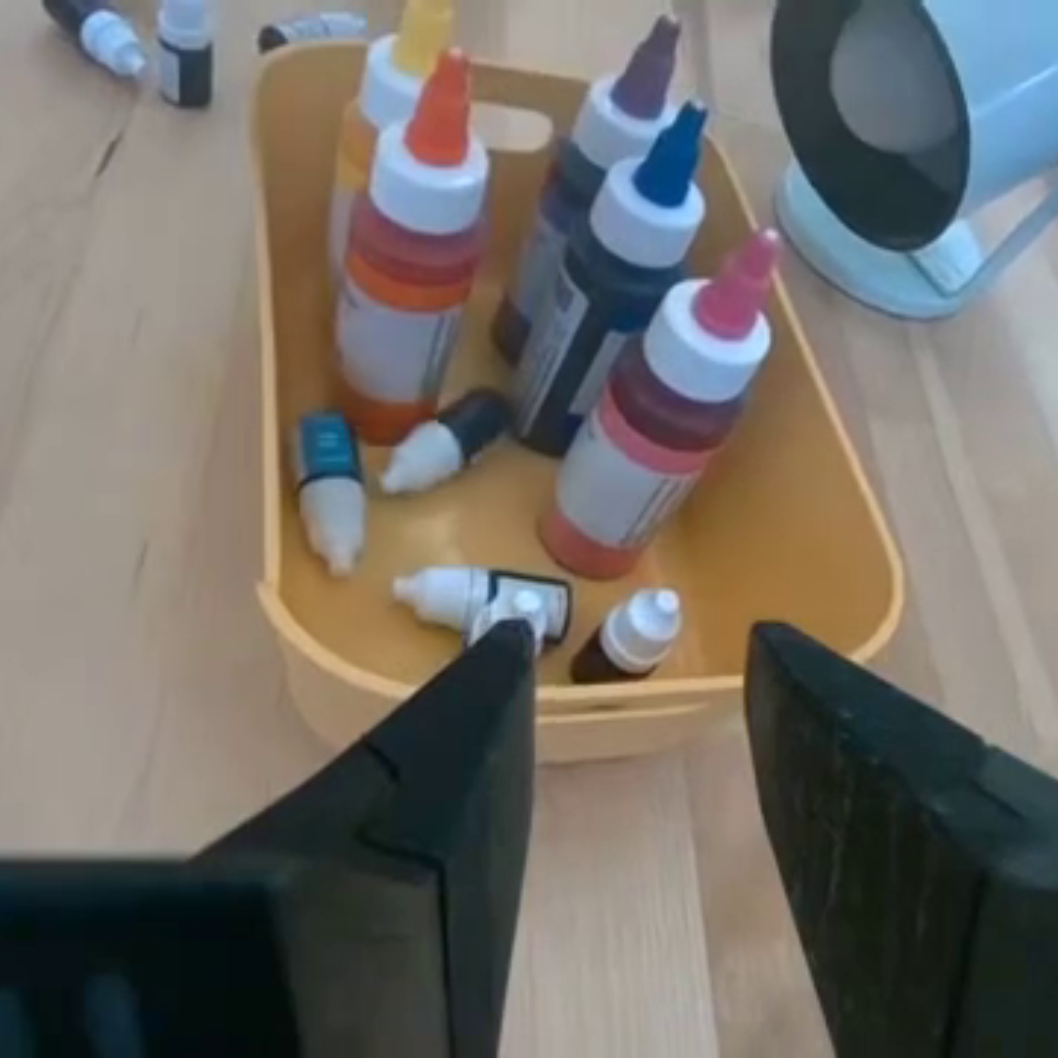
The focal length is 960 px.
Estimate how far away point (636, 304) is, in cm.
25.8
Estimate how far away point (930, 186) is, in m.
0.356
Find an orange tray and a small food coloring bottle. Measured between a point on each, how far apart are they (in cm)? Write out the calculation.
Orange tray: at (774, 548), depth ≈ 26.3 cm
Small food coloring bottle: at (662, 421), depth ≈ 23.6 cm
Difference in the image plane ≈ 4.6 cm
Depth difference = 26.3 − 23.6 = 2.7 cm
Total distance = √(difference in the image plane² + depth difference²) = √(4.6² + 2.7²) = 5.3 cm
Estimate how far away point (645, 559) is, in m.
0.302
